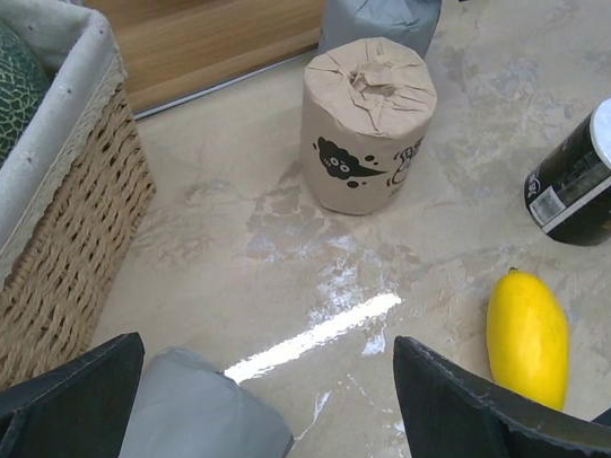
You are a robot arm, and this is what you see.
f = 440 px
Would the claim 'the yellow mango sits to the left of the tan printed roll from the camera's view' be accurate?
no
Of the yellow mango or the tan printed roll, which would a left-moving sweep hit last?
the tan printed roll
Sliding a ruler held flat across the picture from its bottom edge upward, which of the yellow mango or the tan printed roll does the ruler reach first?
the yellow mango
